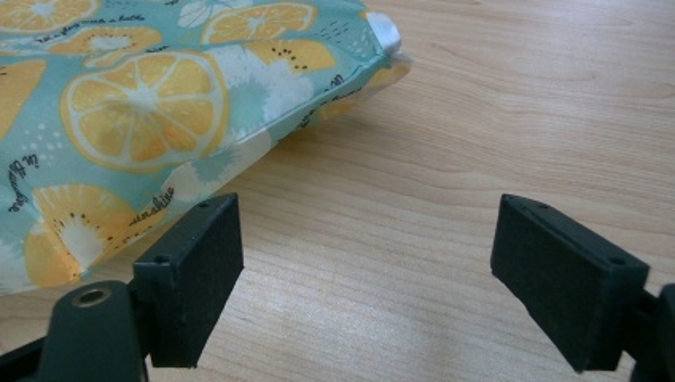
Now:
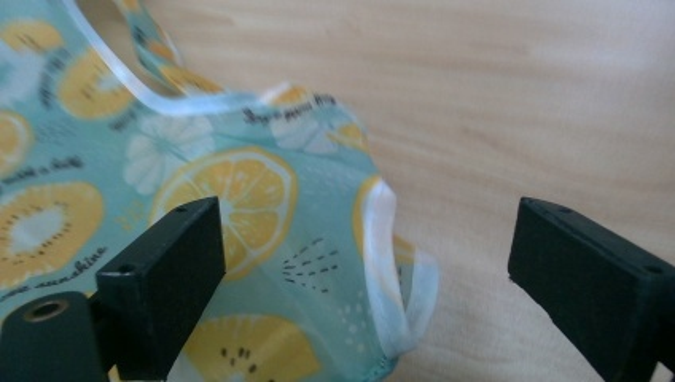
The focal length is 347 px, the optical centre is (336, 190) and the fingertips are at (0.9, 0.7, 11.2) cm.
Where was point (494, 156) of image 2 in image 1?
[453, 59]
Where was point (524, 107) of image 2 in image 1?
[476, 34]
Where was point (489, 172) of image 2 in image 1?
[449, 68]
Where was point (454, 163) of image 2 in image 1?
[425, 62]
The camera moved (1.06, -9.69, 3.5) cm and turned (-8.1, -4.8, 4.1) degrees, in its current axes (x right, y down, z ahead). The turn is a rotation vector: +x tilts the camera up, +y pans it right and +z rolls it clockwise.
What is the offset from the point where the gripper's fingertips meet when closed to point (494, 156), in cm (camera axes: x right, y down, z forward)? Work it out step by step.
Match in image 1: (453, 59)
Lens distortion: small
Corrected for the turn = (453, 59) rotated by (8.1, 4.8, -4.1) degrees = (483, -16)
Parallax in y = -16 - 156 = -172 px
Pixels from centre = -16 - 190 = -206 px
Depth = (focal length * move down - pixels from centre * move ahead) / parallax = (347 * (-9.69) - (-206) * 3.5) / (-172) = (-3362.43 - (-721)) / (-172) = -2641.43 / (-172) = 15.4 cm
Right of the camera = (x - centre x) * depth / focal length = (494 - 336) * 15.4 / 347 = 7.0 cm
Down from the camera = (y - centre y) * depth / focal length = (156 - 190) * 15.4 / 347 = -1.5 cm
From the fingertips = (right, down, depth) - fingertips = (7.0, -1.5, 15.4) - (0.9, 0.7, 11.2) = (6.1, -2.2, 4.2) cm
If I closed now, would that point be between the fingertips? no
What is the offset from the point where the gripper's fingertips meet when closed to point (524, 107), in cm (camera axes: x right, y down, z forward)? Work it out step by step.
Match in image 1: (476, 34)
Lens distortion: small
Corrected for the turn = (476, 34) rotated by (8.1, 4.8, -4.1) degrees = (510, -50)
Parallax in y = -50 - 107 = -157 px
Pixels from centre = -50 - 190 = -240 px
Depth = (focal length * move down - pixels from centre * move ahead) / parallax = (347 * (-9.69) - (-240) * 3.5) / (-157) = (-3362.43 - (-840)) / (-157) = -2522.43 / (-157) = 16.1 cm
Right of the camera = (x - centre x) * depth / focal length = (524 - 336) * 16.1 / 347 = 8.7 cm
Down from the camera = (y - centre y) * depth / focal length = (107 - 190) * 16.1 / 347 = -3.9 cm
From the fingertips = (right, down, depth) - fingertips = (8.7, -3.9, 16.1) - (0.9, 0.7, 11.2) = (7.8, -4.6, 4.9) cm
If I closed now, would that point be between the fingertips? no
